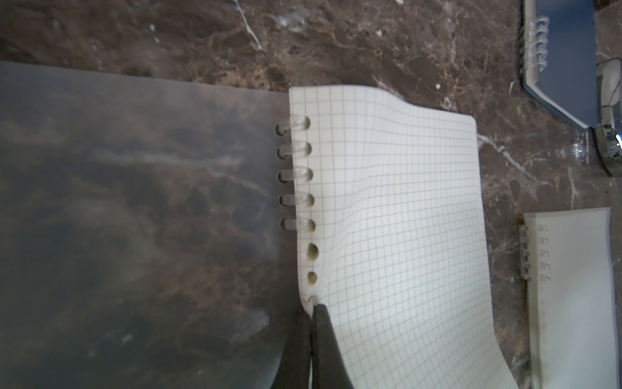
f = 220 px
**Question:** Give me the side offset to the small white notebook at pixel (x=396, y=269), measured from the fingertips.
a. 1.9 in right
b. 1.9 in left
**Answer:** a. 1.9 in right

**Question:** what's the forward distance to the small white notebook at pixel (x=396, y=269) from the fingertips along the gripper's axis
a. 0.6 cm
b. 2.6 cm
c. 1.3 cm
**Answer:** b. 2.6 cm

